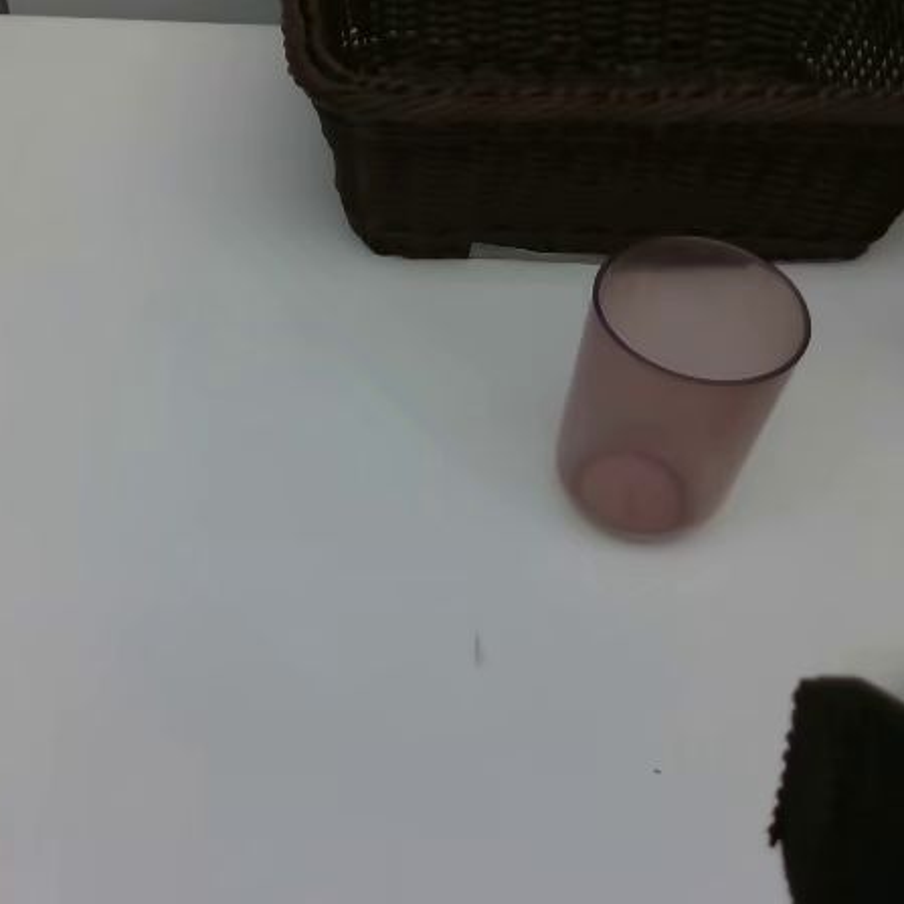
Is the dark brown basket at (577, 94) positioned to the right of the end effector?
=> yep
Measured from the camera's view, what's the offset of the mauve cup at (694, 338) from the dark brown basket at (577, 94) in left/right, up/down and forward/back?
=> right 34 millimeters, then down 93 millimeters, then back 33 millimeters
